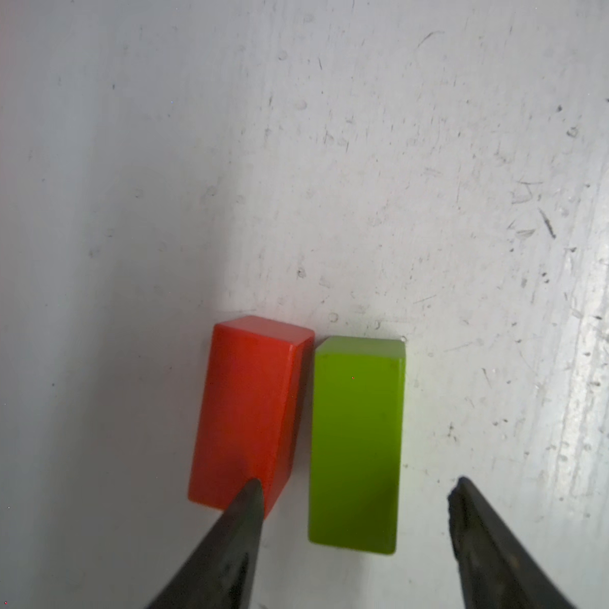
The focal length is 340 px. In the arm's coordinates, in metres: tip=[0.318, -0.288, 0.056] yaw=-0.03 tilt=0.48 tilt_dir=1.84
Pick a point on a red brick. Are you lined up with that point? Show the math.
Red brick: pixel (247, 411)
Where the gripper would land: (363, 465)
Offset right in the image ≈ -0.039 m
Offset up in the image ≈ 0.015 m
Image right, in the arm's axes = (cos(yaw), sin(yaw)) = (cos(-0.03), sin(-0.03)) = (1.000, -0.030)
Image up, in the arm's axes = (-sin(yaw), cos(yaw)) = (0.030, 1.000)
Move = offset right × image right + offset up × image up = -0.039 × (1.000, -0.030) + 0.015 × (0.030, 1.000) = (-0.039, 0.016) m
Goal = tip + move = (0.318, -0.288) + (-0.039, 0.016) = (0.279, -0.272) m
Length of the move = √((-0.039)² + 0.016²) = 0.042 m
Lined up (within 0.02 m)? 0.042 ≥ 0.02, so no
